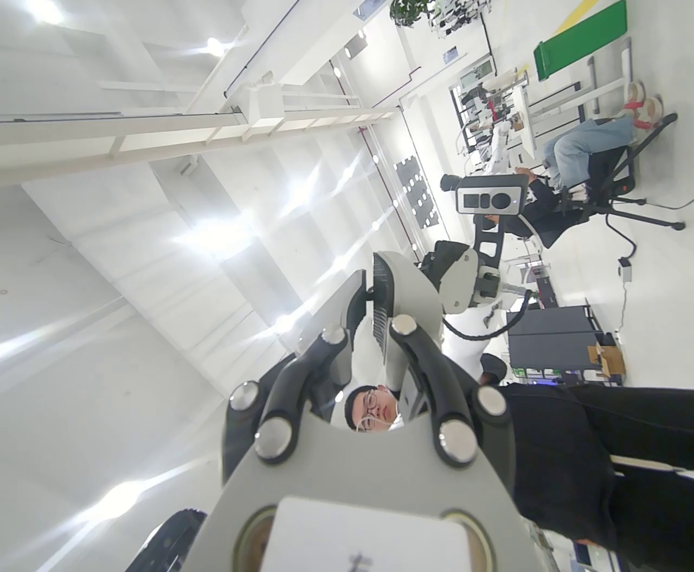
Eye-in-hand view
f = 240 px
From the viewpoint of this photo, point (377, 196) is 741.8 cm away.
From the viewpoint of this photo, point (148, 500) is 325.7 cm away.
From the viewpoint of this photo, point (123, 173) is 379.7 cm away.
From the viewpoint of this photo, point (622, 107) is 178.7 cm away.
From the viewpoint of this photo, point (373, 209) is 721.9 cm away.
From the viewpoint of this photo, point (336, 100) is 646.4 cm away.
